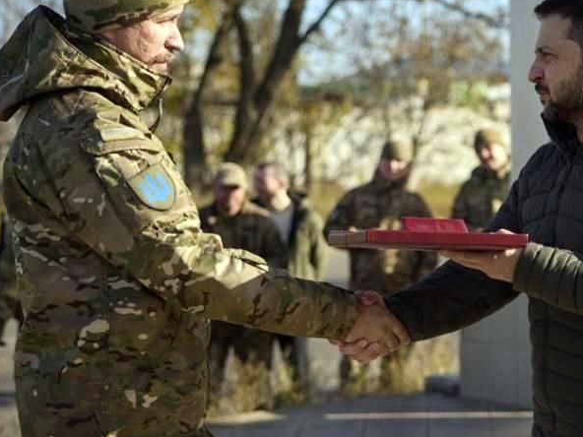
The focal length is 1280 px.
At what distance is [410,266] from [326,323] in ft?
22.1

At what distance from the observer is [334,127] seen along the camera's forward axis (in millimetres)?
22932

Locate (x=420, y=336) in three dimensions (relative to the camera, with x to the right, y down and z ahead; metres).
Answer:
(0.39, 0.36, 3.91)

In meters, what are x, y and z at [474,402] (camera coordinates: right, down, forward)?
(1.27, 1.28, 8.87)

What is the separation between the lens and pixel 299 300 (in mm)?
3651

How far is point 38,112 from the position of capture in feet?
11.4

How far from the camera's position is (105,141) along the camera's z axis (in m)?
3.35

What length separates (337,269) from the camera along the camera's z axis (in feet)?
72.2

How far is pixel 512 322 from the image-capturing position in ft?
28.2

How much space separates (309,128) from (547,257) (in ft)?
64.1

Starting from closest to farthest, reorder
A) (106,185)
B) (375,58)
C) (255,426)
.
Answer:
(106,185) < (255,426) < (375,58)

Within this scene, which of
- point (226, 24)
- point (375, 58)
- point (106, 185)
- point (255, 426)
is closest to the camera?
point (106, 185)

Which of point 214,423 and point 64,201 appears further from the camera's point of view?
point 214,423

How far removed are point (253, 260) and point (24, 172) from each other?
2.24 ft

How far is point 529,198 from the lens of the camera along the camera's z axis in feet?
12.1

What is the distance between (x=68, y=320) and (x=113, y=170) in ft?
1.43

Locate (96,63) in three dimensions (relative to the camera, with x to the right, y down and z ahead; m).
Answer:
(-0.53, -0.42, 3.49)

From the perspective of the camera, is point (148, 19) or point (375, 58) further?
point (375, 58)

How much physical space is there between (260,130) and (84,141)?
15.2 metres

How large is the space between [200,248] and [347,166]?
2068cm

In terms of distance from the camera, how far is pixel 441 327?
389 centimetres

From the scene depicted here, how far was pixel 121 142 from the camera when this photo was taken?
11.1 feet

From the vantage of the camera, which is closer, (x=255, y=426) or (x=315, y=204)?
(x=255, y=426)
